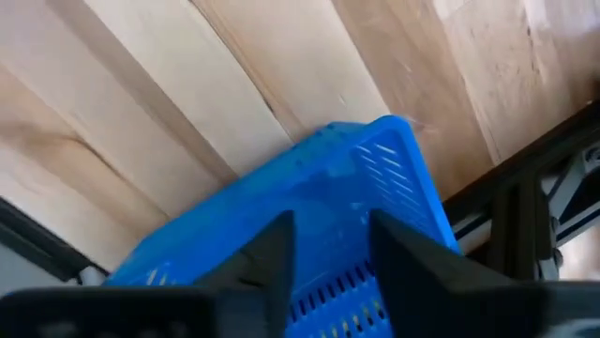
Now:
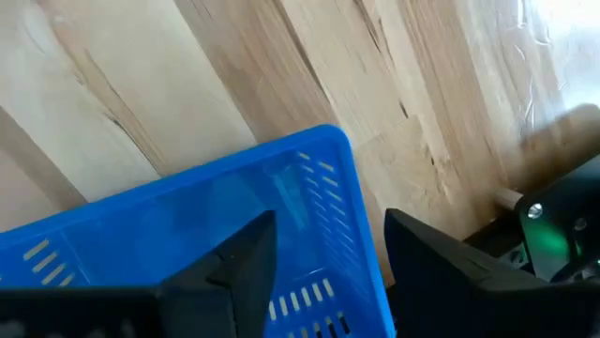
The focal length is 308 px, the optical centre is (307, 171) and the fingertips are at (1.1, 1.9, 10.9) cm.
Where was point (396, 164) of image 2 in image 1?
[487, 37]
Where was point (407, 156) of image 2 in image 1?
[500, 26]
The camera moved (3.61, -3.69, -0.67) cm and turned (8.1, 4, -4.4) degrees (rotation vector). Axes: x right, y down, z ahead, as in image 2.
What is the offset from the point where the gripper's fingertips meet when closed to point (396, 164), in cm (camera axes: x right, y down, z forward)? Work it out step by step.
In image 1: (487, 37)
Lens distortion: small
Corrected for the turn = (487, 37) rotated by (-8.1, -4, 4.4) degrees = (459, 102)
Disparity in x = 459 - 396 = 63 px
Pixels from centre = 459 - 307 = 152 px
Depth = (focal length * move right - pixels from centre * move ahead) / disparity = (308 * 3.61 - 152 * (-0.67)) / 63 = (1111.88 - (-101.84)) / 63 = 1213.72 / 63 = 19.3 cm
Right of the camera = (x - centre x) * depth / focal length = (396 - 307) * 19.3 / 308 = 5.6 cm
Down from the camera = (y - centre y) * depth / focal length = (164 - 171) * 19.3 / 308 = -0.4 cm
Offset = (right, down, depth) - fingertips = (5.6, -0.4, 19.3) - (1.1, 1.9, 10.9) = (4.5, -2.3, 8.4) cm
Would the fingertips close on that exact spot? no
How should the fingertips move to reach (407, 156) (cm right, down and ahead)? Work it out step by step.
In image 1: (500, 26)
Lens distortion: small
Corrected for the turn = (500, 26) rotated by (-8.1, -4, 4.4) degrees = (471, 93)
Disparity in x = 471 - 407 = 64 px
Pixels from centre = 471 - 307 = 164 px
Depth = (focal length * move right - pixels from centre * move ahead) / disparity = (308 * 3.61 - 164 * (-0.67)) / 64 = (1111.88 - (-109.88)) / 64 = 1221.76 / 64 = 19.1 cm
Right of the camera = (x - centre x) * depth / focal length = (407 - 307) * 19.1 / 308 = 6.2 cm
Down from the camera = (y - centre y) * depth / focal length = (156 - 171) * 19.1 / 308 = -0.9 cm
Offset = (right, down, depth) - fingertips = (6.2, -0.9, 19.1) - (1.1, 1.9, 10.9) = (5.1, -2.8, 8.2) cm
Would the fingertips close on that exact spot? no
